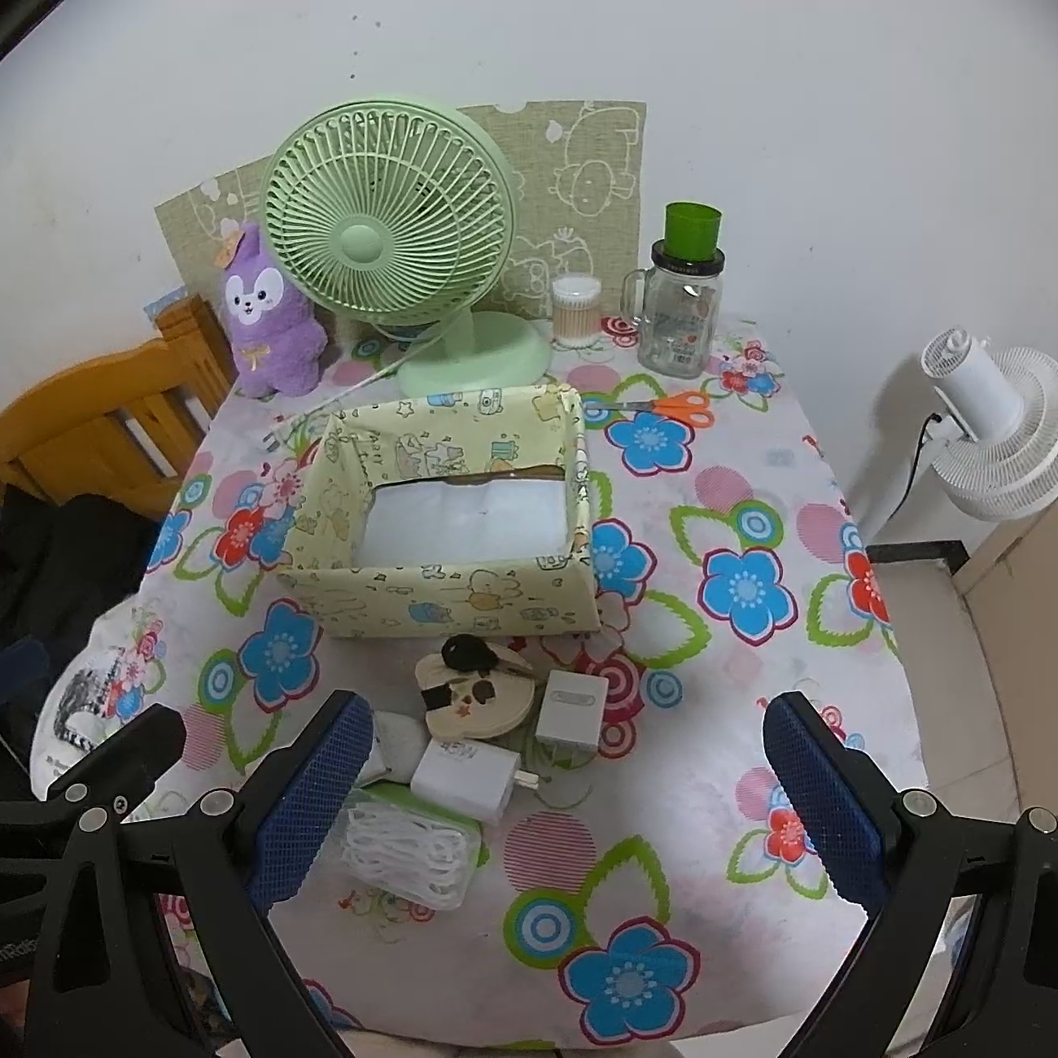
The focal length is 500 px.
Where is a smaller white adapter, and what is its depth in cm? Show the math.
Position in the image: (571, 709)
Edges: (538, 711), (601, 722)
Span in the image = sqrt((601 - 538)^2 + (722 - 711)^2) = 64 px
Real span: about 4.0 cm
Distance = focal length * real span / span in the image = 500 * 4.0 / 64 = 31.2 cm
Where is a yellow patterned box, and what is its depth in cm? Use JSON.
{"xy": [441, 599], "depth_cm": 29.4}
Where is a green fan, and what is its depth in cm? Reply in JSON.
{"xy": [392, 237], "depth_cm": 29.1}
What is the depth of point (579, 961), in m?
0.234
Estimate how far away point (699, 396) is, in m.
0.494
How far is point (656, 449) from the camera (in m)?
0.452
